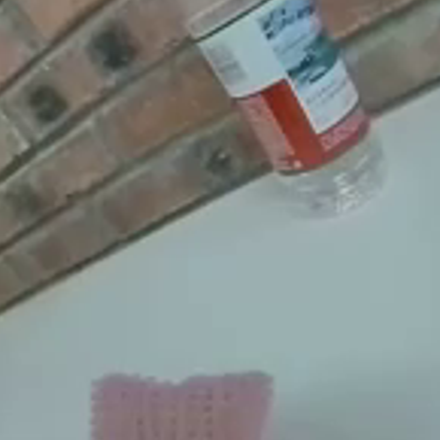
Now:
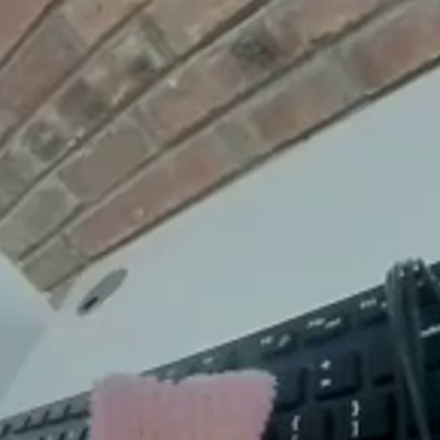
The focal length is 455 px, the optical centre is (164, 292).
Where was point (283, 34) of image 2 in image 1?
[43, 189]
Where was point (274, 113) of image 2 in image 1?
[48, 249]
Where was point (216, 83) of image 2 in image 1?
out of view
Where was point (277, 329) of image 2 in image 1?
out of view
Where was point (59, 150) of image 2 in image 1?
out of view
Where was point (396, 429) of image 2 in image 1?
out of view
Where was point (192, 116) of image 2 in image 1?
out of view
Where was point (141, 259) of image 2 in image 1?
out of view
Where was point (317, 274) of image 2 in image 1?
out of view
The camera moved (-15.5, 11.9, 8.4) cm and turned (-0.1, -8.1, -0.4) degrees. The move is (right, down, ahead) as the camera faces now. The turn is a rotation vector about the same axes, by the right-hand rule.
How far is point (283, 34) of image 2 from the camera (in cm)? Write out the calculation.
In image 1: (43, 189)
Lens distortion: too large to triangulate
Estimated depth ~ 35.1 cm
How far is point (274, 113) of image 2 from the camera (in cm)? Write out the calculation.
In image 1: (48, 249)
Lens distortion: too large to triangulate
Estimated depth ~ 39.7 cm
